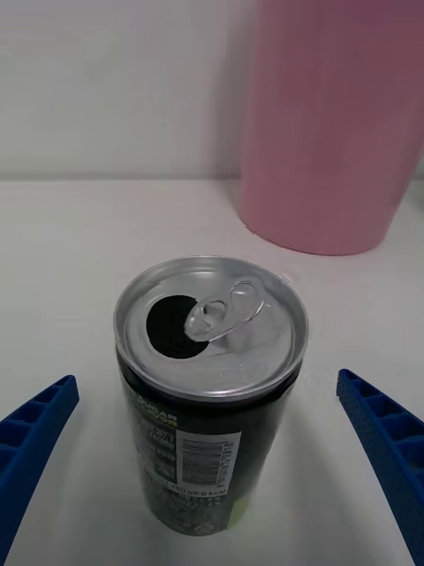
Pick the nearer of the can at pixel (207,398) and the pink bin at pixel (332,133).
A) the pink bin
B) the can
B
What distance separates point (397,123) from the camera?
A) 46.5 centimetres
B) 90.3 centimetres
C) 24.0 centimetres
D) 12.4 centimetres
C
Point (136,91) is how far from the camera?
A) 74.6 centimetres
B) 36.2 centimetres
B
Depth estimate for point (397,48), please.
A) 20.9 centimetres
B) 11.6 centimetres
A
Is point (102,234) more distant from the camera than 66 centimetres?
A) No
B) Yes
A
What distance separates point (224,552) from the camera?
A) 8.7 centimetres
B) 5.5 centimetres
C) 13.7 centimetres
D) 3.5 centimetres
C
